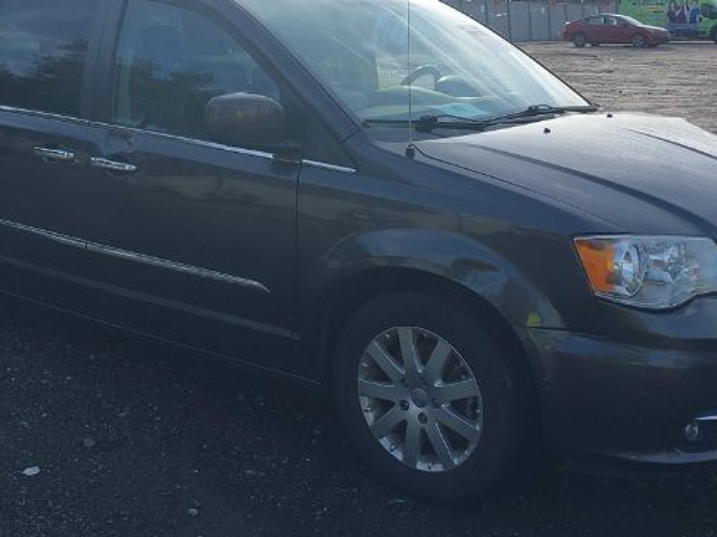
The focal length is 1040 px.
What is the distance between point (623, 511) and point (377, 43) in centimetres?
221

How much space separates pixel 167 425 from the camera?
180 inches

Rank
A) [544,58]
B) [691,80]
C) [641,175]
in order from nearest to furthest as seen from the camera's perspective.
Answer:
[641,175] → [691,80] → [544,58]

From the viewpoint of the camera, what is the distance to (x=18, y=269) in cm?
513

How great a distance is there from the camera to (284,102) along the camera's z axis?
4.05 metres

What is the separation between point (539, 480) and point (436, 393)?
529 millimetres

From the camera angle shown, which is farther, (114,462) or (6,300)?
(6,300)

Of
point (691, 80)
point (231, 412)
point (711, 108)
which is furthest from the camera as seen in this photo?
point (691, 80)

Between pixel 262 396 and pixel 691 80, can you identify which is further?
pixel 691 80

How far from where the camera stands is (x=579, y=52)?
42685mm

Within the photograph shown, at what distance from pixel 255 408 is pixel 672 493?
1.85 m

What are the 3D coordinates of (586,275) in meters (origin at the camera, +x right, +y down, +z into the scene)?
(0.74, 0.02, 3.38)

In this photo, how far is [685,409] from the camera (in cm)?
335

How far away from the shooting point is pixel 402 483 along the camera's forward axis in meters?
3.90

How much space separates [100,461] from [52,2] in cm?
223

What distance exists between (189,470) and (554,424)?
1528 mm

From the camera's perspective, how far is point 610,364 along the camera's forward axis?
3350mm

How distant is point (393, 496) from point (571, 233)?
1.26 meters

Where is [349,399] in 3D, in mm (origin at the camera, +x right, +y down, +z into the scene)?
(-35, 499, 3975)

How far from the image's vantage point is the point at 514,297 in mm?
3478

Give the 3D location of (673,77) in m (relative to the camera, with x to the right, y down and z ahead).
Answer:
(7.94, -4.83, 26.25)

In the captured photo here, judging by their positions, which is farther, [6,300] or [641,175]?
[6,300]

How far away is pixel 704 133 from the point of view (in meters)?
4.76
